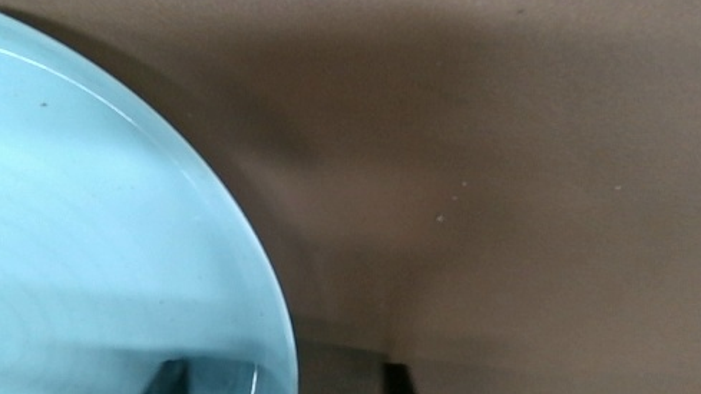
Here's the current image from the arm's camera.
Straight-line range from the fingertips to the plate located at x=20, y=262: 83mm.
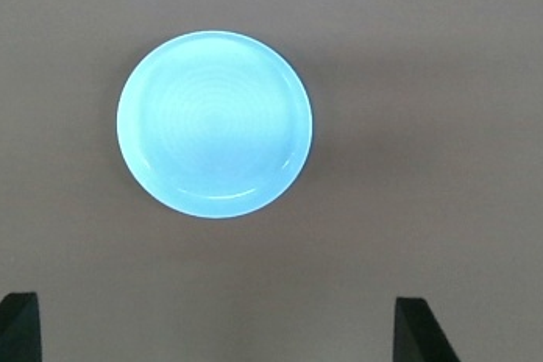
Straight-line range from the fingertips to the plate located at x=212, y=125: 434mm.
